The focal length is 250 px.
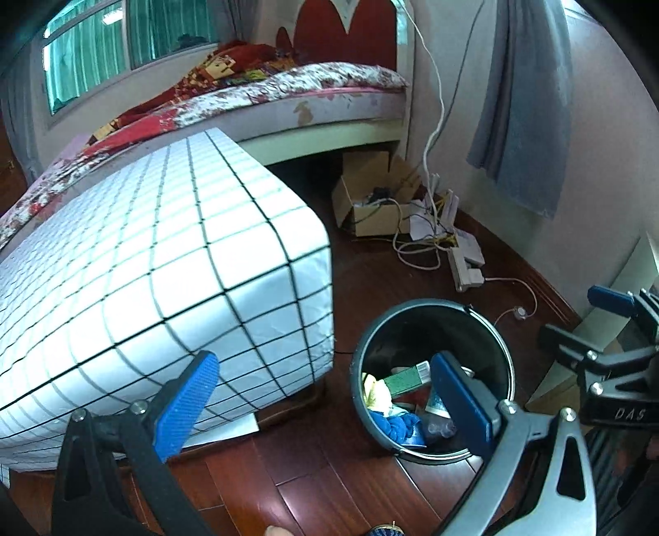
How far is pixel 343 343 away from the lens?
23.25 inches

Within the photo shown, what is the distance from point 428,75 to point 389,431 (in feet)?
3.453

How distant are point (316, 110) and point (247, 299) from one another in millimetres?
714

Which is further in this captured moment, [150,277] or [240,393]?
[240,393]

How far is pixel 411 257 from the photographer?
767 millimetres

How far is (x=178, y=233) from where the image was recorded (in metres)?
0.178

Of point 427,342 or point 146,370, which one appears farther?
point 427,342

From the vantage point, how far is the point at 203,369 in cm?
9.6

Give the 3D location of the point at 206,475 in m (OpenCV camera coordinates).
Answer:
(-0.245, 0.409, 0.371)

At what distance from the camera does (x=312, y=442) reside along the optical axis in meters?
0.435

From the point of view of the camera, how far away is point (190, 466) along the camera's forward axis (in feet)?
1.246

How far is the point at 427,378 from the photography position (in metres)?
0.385

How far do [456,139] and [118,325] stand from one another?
98.9cm

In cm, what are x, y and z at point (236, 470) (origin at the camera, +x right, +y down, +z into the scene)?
(-17.6, 38.9, 38.7)

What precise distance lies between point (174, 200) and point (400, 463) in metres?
0.575

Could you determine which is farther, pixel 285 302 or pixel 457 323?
pixel 457 323

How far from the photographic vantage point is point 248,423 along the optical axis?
375mm

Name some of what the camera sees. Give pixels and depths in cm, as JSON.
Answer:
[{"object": "bin", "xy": [505, 351], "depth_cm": 28.8}, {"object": "white grid cloth", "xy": [165, 268], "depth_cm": 15.0}, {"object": "cardboard box", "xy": [371, 206], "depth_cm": 77.7}]
